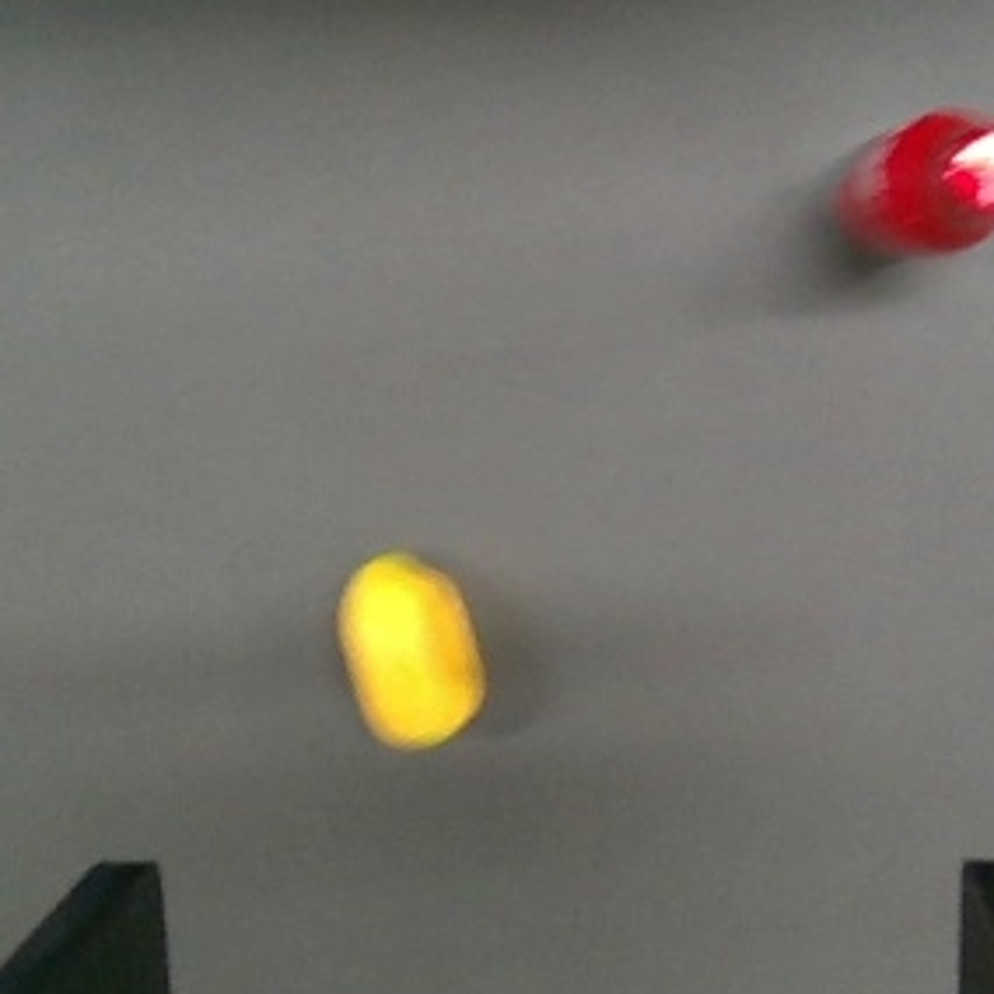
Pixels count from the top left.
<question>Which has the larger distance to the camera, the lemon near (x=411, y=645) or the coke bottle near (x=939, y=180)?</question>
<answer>The more distant is the lemon.</answer>
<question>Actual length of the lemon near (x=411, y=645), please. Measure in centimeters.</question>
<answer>8 centimeters, roughly.</answer>
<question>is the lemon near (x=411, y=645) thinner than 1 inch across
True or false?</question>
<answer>False</answer>
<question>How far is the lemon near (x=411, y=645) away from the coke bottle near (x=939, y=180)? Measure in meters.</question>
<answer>They're about 0.29 meters apart.</answer>
